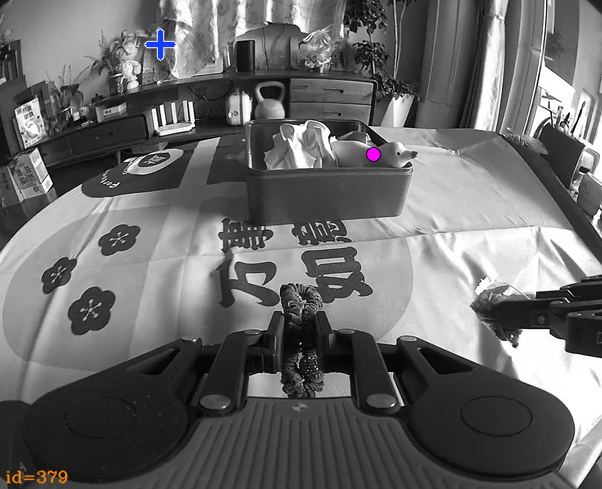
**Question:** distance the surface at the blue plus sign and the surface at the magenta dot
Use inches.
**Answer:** about 69.2 inches

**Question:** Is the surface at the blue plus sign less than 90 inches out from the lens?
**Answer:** yep

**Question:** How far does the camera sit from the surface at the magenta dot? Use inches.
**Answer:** about 11.1 inches

